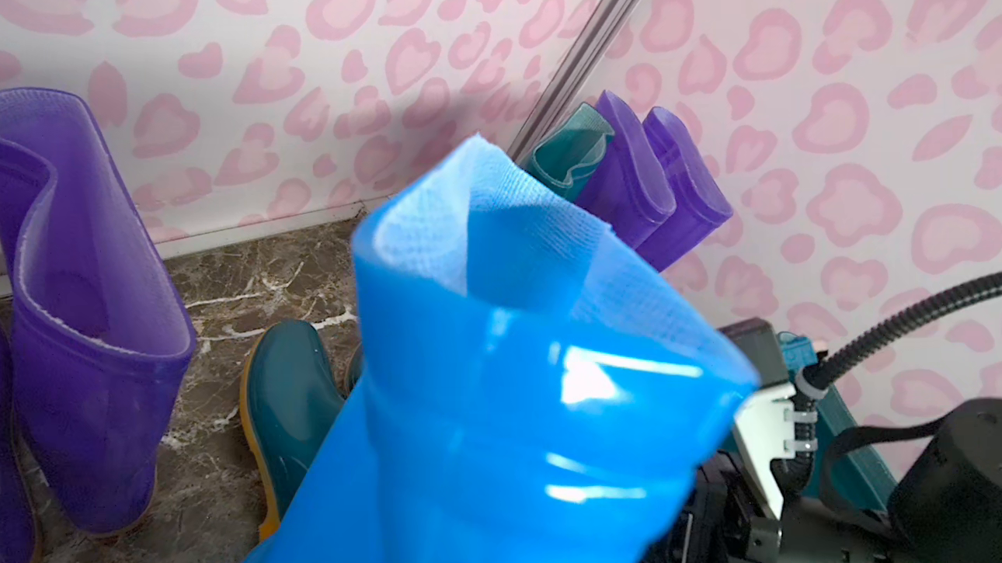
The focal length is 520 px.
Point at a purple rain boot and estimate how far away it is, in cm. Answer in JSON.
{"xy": [92, 345], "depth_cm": 20.0}
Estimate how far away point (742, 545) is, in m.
0.25
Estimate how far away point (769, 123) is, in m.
0.64
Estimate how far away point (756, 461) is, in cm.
26.0
